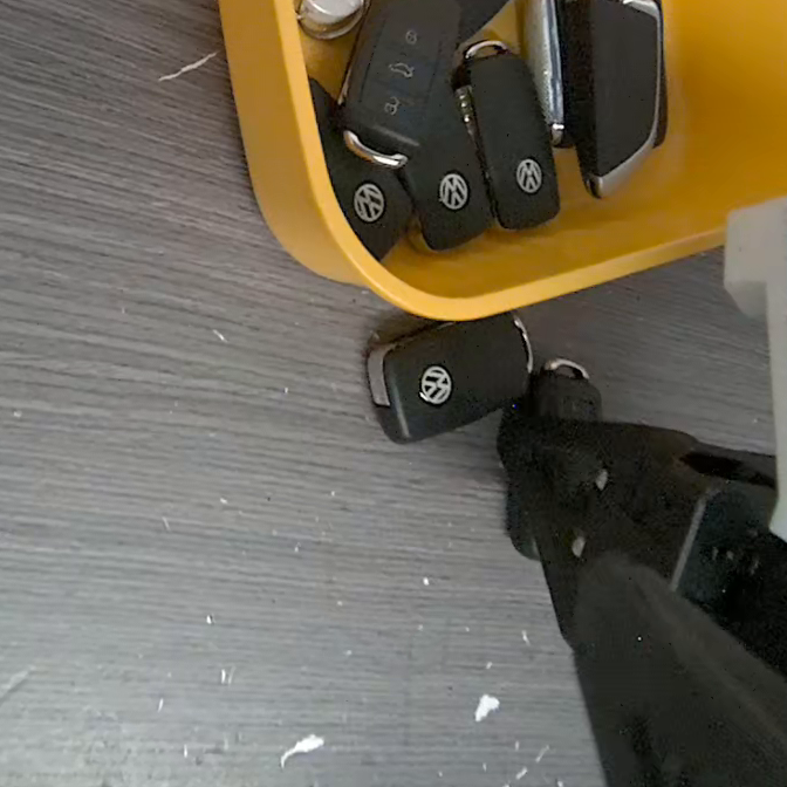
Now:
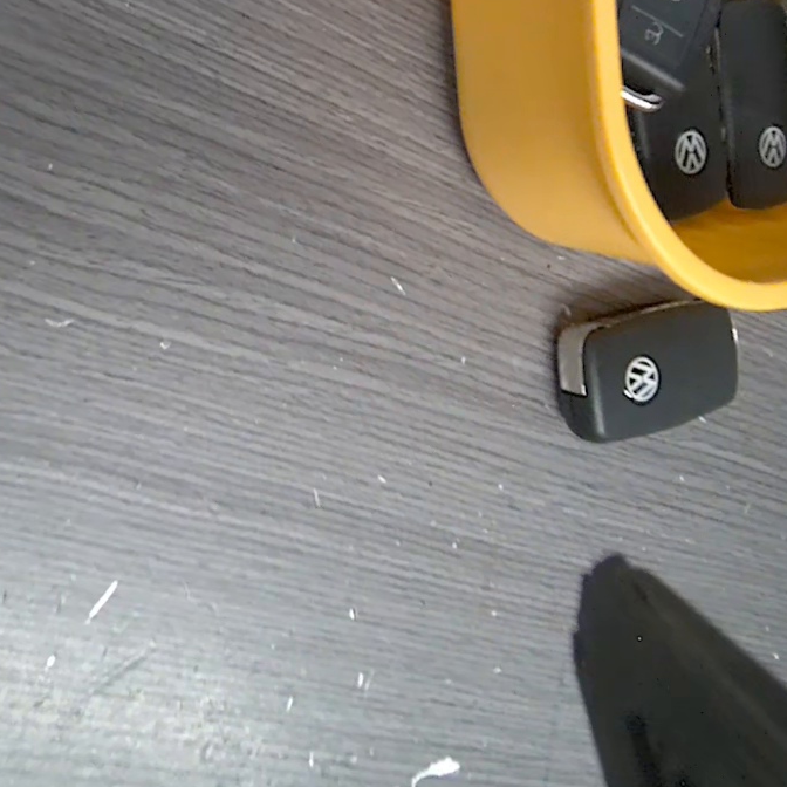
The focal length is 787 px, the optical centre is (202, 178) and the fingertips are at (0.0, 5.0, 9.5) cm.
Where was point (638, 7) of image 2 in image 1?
[378, 86]
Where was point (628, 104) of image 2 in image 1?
[361, 174]
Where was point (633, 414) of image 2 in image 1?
[432, 415]
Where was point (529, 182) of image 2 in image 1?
[304, 242]
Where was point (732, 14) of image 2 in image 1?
[481, 72]
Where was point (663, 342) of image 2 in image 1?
[452, 351]
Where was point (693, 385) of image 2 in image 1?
[485, 383]
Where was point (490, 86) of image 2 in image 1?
[263, 166]
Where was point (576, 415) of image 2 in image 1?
[388, 423]
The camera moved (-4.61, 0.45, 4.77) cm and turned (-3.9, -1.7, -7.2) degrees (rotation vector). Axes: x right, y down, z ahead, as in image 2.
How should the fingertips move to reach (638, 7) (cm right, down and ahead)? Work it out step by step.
In image 1: (378, 86)
Lens distortion: small
Corrected for the turn = (378, 86) rotated by (3.9, 1.7, 7.2) degrees = (418, 55)
Parallax in x = 418 − 638 = -220 px
Pixels from centre = 418 − 202 = 216 px
Depth = (focal length × move right − pixels from centre × move ahead) ÷ parallax = (787 × (-4.61) − 216 × 4.77) ÷ (-220) = (-3628.07 − 1030.32) ÷ (-220) = -4658.39 ÷ (-220) = 21.2 cm
Right of the camera ≈ 11.7 cm
Down from the camera ≈ -4.3 cm
From the fingertips = (right, down, depth) − fingertips = (11.7, -4.3, 21.2) − (0.0, 5.0, 9.5) = (11.7, -9.3, 11.7) cm
Would the fingertips close on that exact spot? no
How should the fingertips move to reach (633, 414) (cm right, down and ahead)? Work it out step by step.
In image 1: (432, 415)
Lens distortion: small
Corrected for the turn = (432, 415) rotated by (3.9, 1.7, 7.2) degrees = (425, 387)
Parallax in x = 425 − 633 = -208 px
Pixels from centre = 425 − 202 = 223 px
Depth = (focal length × move right − pixels from centre × move ahead) ÷ parallax = (787 × (-4.61) − 223 × 4.77) ÷ (-208) = (-3628.07 − 1063.71) ÷ (-208) = -4691.78 ÷ (-208) = 22.6 cm
Right of the camera ≈ 12.4 cm
Down from the camera ≈ 6.3 cm
From the fingertips = (right, down, depth) − fingertips = (12.4, 6.3, 22.6) − (0.0, 5.0, 9.5) = (12.4, 1.3, 13.1) cm
Would the fingertips close on that exact spot? no
